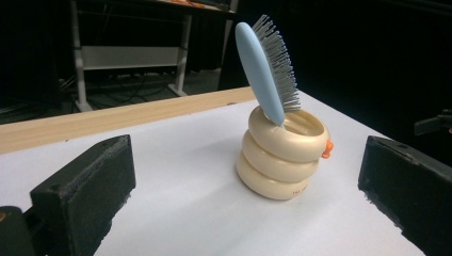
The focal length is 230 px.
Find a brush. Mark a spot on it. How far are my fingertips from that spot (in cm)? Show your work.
Where the fingertips would meet: pixel (245, 143), depth ≈ 11.4 cm
Brush: pixel (261, 45), depth ≈ 21.2 cm
Ahead = object depth - fingertip depth = 21.2 - 11.4 = 9.8 cm
Right of the fingertips ≈ 2.3 cm
Down from the fingertips ≈ -8.3 cm
Total distance = sqrt(ahead^2 + right^2 + down^2) = sqrt(9.8^2 + 2.3^2 + (-8.3)^2) = 13.0 cm
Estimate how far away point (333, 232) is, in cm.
28.0
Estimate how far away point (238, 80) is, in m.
1.668
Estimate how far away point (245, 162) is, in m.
0.299
